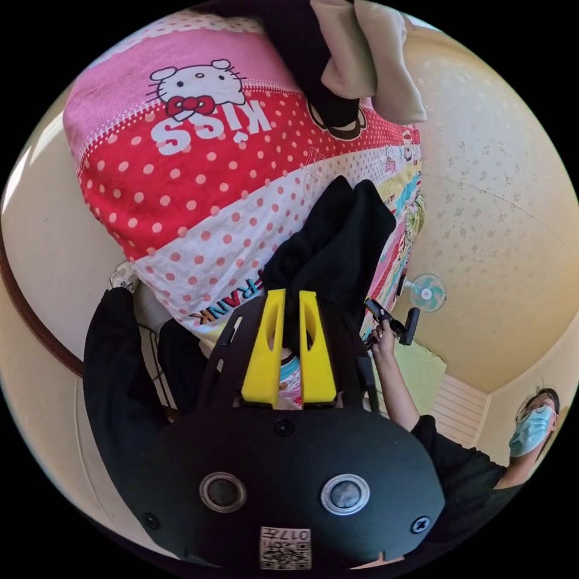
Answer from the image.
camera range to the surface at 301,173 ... 7.7 inches
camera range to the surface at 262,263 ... 8.2 inches
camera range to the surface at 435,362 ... 79.6 inches
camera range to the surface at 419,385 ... 73.1 inches
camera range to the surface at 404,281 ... 63.6 inches
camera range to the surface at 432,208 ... 45.1 inches
